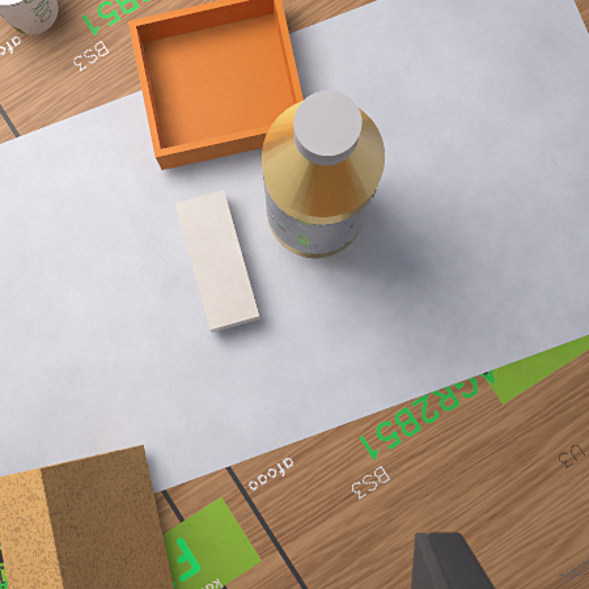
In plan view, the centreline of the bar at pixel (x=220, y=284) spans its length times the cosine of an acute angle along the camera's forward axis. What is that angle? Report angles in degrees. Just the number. 19
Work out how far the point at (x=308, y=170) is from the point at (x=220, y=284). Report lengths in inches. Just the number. 5.0
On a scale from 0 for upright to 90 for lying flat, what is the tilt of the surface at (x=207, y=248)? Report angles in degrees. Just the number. 90
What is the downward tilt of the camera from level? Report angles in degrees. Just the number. 81
